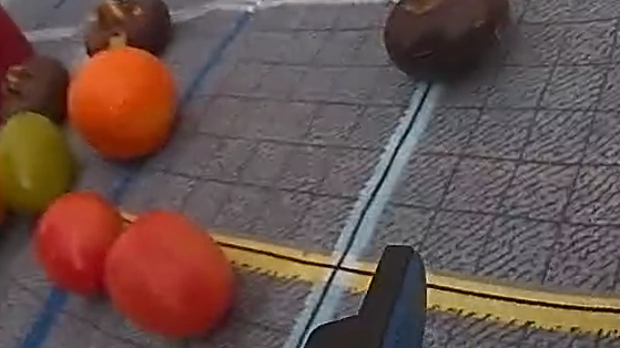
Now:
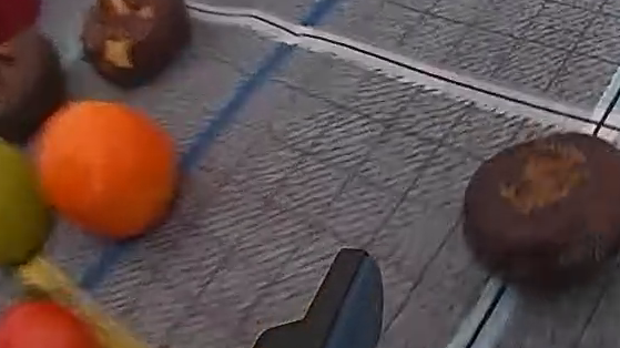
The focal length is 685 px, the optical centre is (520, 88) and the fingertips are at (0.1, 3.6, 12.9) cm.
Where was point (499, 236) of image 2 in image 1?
[408, 36]
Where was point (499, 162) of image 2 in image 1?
[404, 0]
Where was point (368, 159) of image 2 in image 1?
[320, 52]
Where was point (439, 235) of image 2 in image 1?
[378, 77]
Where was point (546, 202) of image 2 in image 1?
[437, 4]
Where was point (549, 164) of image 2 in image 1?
out of view
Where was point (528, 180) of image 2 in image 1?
out of view
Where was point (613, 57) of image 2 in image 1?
out of view
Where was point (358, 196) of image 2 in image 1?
[316, 75]
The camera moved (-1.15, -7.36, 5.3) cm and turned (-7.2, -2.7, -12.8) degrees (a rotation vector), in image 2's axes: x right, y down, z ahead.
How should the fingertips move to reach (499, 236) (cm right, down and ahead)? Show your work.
In image 1: (408, 36)
Lens distortion: small
Without the rotation = (408, 36) rotated by (7.2, 2.7, 12.8) degrees = (463, -71)
Disparity in y = -71 - 236 = -307 px
Pixels from centre = -71 - 88 = -159 px
Depth = (focal length * move down - pixels from centre * move ahead) / disparity = (685 * (-7.36) - (-159) * 5.3) / (-307) = (-5041.6 - (-842.7)) / (-307) = -4198.9 / (-307) = 13.7 cm
Right of the camera = (x - centre x) * depth / focal length = (499 - 520) * 13.7 / 685 = -0.4 cm
Down from the camera = (y - centre y) * depth / focal length = (236 - 88) * 13.7 / 685 = 3.0 cm
From the fingertips = (right, down, depth) - fingertips = (-0.4, 3.0, 13.7) - (0.1, 3.6, 12.9) = (-0.5, -0.6, 0.8) cm
Between the fingers? maybe
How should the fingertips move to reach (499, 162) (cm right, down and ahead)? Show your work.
In image 1: (404, 0)
Lens distortion: small
Without the rotation = (404, 0) rotated by (7.2, 2.7, 12.8) degrees = (467, -109)
Disparity in y = -109 - 162 = -271 px
Pixels from centre = -109 - 88 = -197 px
Depth = (focal length * move down - pixels from centre * move ahead) / disparity = (685 * (-7.36) - (-197) * 5.3) / (-271) = (-5041.6 - (-1044.1)) / (-271) = -3997.5 / (-271) = 14.8 cm
Right of the camera = (x - centre x) * depth / focal length = (499 - 520) * 14.8 / 685 = -0.5 cm
Down from the camera = (y - centre y) * depth / focal length = (162 - 88) * 14.8 / 685 = 1.6 cm
From the fingertips = (right, down, depth) - fingertips = (-0.5, 1.6, 14.8) - (0.1, 3.6, 12.9) = (-0.6, -2.0, 1.9) cm
Between the fingers? no
